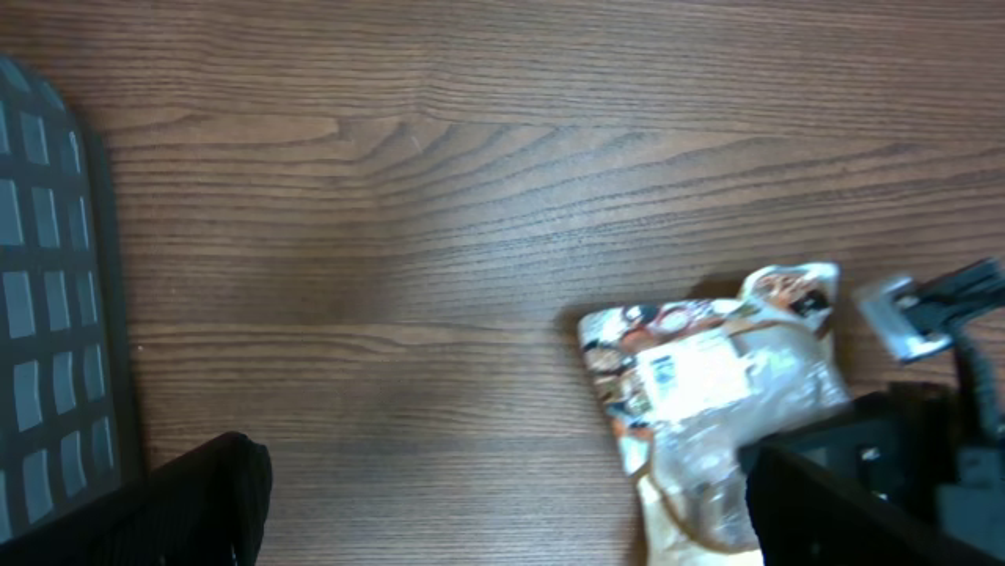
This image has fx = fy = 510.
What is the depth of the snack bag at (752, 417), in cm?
27.2
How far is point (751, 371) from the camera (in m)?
0.267
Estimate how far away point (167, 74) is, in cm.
28.9
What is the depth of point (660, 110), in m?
0.319
